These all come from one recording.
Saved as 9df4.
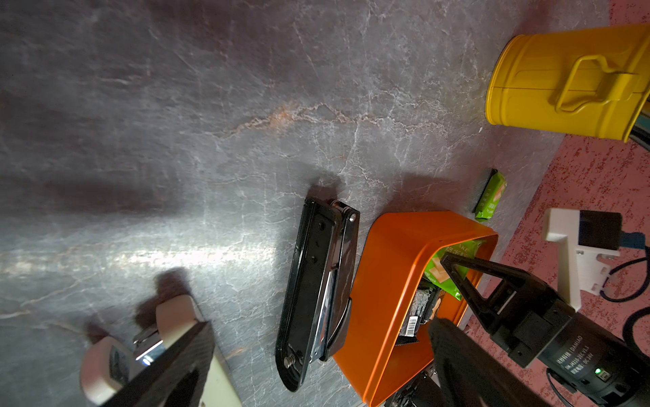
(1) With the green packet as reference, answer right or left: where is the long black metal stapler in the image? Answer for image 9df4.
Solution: left
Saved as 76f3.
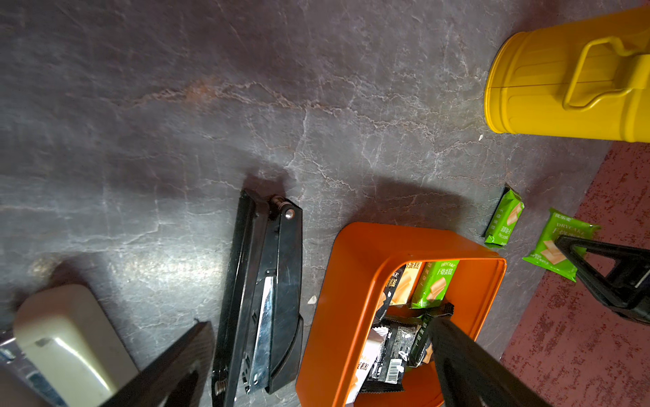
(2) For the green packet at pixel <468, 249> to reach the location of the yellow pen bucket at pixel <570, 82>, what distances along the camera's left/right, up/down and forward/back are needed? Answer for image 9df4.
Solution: right by 4.5 cm, up by 15.4 cm, back by 7.2 cm
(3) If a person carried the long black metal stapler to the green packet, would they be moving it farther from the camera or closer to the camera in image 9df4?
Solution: farther
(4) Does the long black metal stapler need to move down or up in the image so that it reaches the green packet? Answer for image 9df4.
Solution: up
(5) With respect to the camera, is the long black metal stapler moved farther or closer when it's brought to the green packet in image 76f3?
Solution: farther
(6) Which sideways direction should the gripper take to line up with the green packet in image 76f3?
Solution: right
